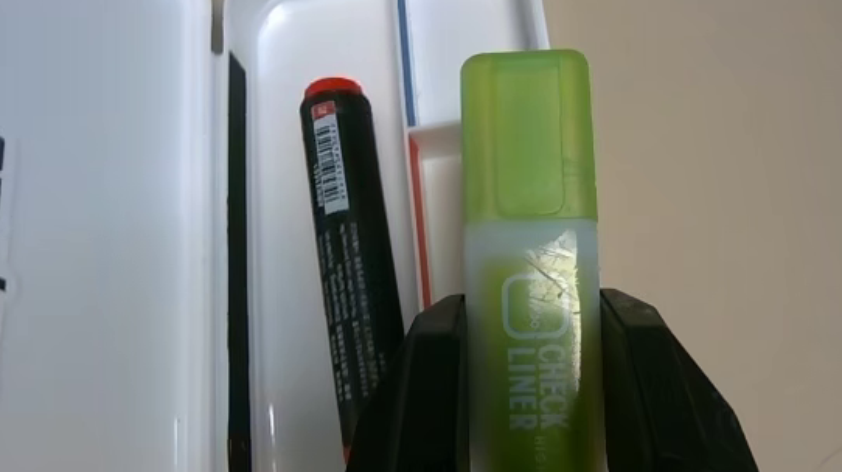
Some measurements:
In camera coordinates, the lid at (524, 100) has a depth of 108 mm.
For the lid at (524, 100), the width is 23 mm.
